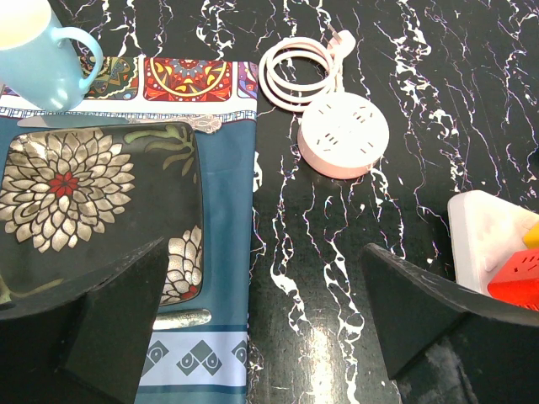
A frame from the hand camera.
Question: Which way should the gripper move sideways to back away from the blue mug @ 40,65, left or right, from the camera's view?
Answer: right

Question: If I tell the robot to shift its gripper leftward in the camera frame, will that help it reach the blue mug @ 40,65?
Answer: yes

